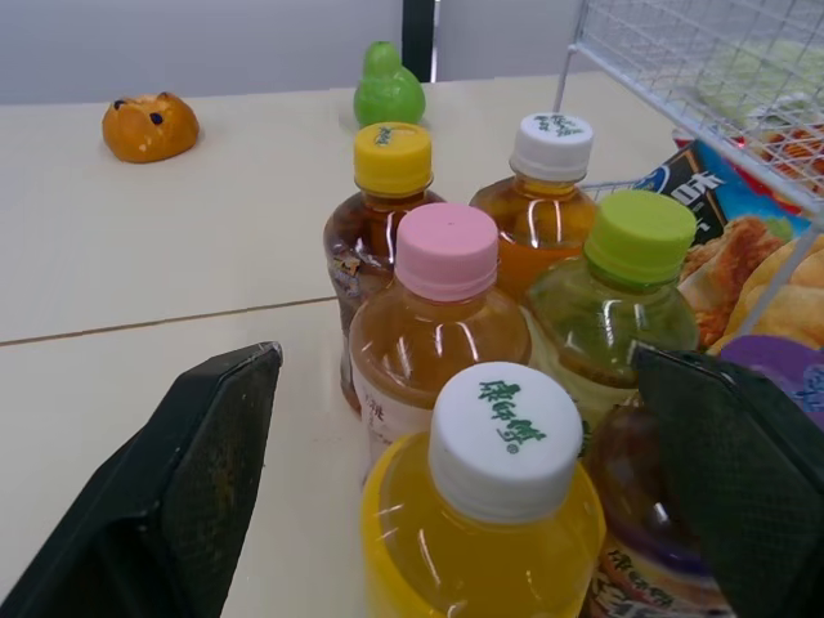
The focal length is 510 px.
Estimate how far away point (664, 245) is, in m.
0.151
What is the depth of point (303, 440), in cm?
26.6
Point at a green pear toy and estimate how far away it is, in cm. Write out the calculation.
Pixel: (390, 93)
Opposite edges: (357, 85), (418, 80)
Size in the image = √((418 - 357)² + (85 - 80)²) = 61 px
Real size ≈ 6.1 cm
Depth = focal length × real size / size in the image = 510 × 6.1 / 61 = 51.0 cm
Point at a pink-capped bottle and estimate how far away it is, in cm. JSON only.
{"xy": [442, 321], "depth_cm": 16.0}
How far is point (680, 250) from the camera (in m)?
0.153
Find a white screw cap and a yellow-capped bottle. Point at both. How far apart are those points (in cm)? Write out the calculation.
White screw cap: pixel (507, 434), depth ≈ 9.8 cm
Yellow-capped bottle: pixel (482, 518), depth ≈ 10.0 cm
Offset across the image ≈ 1.8 cm
Depth offset = 10.0 - 9.8 = 0.2 cm
Total distance = √(offset across the image² + depth offset²) = √(1.8² + 0.2²) = 1.8 cm
